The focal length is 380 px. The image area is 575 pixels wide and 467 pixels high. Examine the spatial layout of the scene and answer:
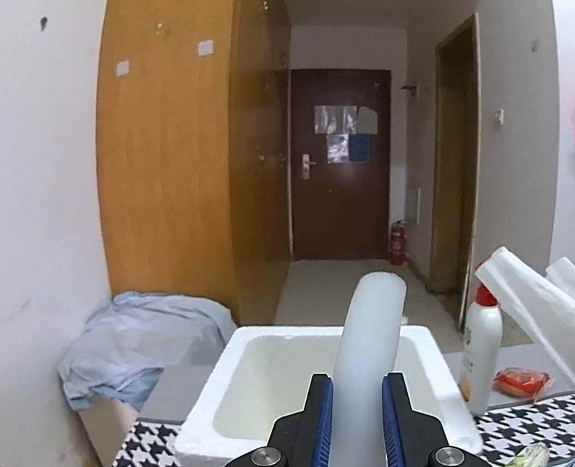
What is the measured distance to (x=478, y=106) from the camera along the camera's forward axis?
75.30 inches

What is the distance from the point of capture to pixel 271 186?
2613 millimetres

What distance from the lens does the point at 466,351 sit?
1.339ft

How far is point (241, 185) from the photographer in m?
1.63

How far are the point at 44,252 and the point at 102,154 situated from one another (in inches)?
20.11

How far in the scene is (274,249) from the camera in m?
2.67

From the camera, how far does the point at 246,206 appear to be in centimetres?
172.6

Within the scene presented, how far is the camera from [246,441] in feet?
0.62

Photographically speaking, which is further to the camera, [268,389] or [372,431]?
[268,389]

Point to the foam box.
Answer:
[329, 351]

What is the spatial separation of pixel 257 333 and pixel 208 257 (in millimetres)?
1175

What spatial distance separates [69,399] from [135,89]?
116.4 cm

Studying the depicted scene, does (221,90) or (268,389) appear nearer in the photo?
(268,389)

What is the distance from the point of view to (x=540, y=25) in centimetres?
117.2

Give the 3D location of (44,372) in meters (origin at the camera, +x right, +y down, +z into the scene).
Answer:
(-0.844, 0.416, 1.008)

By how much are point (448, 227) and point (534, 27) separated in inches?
70.54

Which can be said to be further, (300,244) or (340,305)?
(300,244)

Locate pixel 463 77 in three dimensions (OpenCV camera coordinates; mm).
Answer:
(1232, -1207, 2398)
